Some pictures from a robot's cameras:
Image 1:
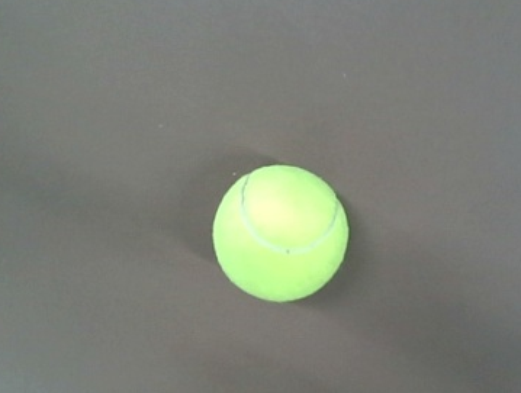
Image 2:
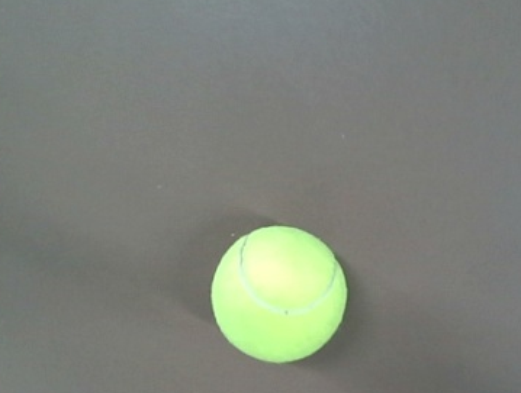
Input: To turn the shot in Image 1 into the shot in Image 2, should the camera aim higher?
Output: yes
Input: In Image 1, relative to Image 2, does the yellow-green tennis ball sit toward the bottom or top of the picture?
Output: top
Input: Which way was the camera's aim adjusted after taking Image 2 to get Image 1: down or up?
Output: down
